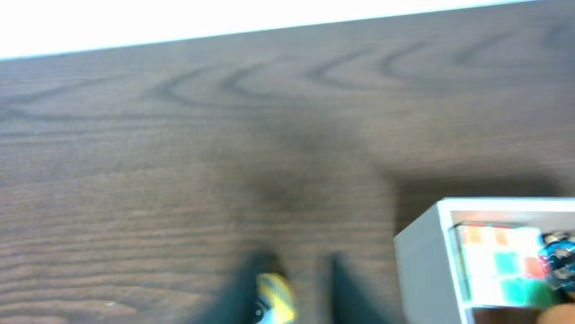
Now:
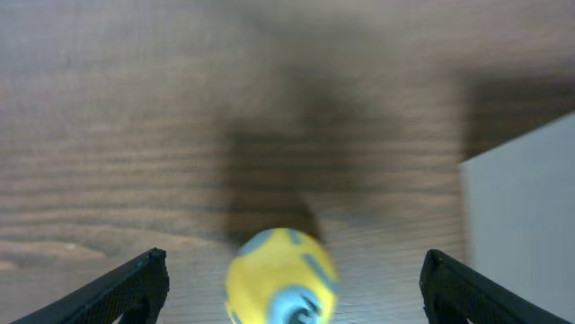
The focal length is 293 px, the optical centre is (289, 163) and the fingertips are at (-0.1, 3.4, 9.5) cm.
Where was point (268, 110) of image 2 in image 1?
[260, 200]
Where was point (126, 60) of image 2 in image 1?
[161, 162]
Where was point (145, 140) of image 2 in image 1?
[172, 222]
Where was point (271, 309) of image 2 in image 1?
out of view
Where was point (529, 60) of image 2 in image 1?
[436, 166]
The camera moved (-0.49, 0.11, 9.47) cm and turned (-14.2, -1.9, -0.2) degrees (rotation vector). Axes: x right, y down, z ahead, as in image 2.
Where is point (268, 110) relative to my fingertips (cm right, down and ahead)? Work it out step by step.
Match in image 1: (260, 200)
Lens distortion: small
Corrected for the turn = (260, 200) rotated by (14.2, 1.9, 0.2) degrees = (270, 127)
Shift in y = 127 - 110 = 17 px
Pixels from centre = 127 - 163 = -36 px
Depth = (focal length * move down - pixels from centre * move ahead) / shift = (293 * 0.11 - (-36) * 9.47) / 17 = (32.23 - (-340.92)) / 17 = 373.15 / 17 = 21.9 cm
Right of the camera = (x - centre x) * depth / focal length = (268 - 289) * 21.9 / 293 = -1.6 cm
Down from the camera = (y - centre y) * depth / focal length = (110 - 163) * 21.9 / 293 = -4.0 cm
From the fingertips = (right, down, depth) - fingertips = (-1.6, -4.0, 21.9) - (-0.1, 3.4, 9.5) = (-1.5, -7.4, 12.4) cm
Between the fingers? no
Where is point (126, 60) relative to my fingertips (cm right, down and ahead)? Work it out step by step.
Match in image 1: (161, 162)
Lens distortion: small
Corrected for the turn = (161, 162) rotated by (14.2, 1.9, 0.2) degrees = (169, 88)
Shift in x = 169 - 126 = 43 px
Pixels from centre = 169 - 289 = -120 px
Depth = (focal length * move right - pixels from centre * move ahead) / shift = (293 * (-0.49) - (-120) * 9.47) / 43 = (-143.57 - (-1136.4)) / 43 = 992.83 / 43 = 23.1 cm
Right of the camera: about -13.0 cm
Down from the camera: about -8.2 cm
From the fingertips = (right, down, depth) - fingertips = (-13.0, -8.2, 23.1) - (-0.1, 3.4, 9.5) = (-12.9, -11.6, 13.6) cm
Between the fingers? no
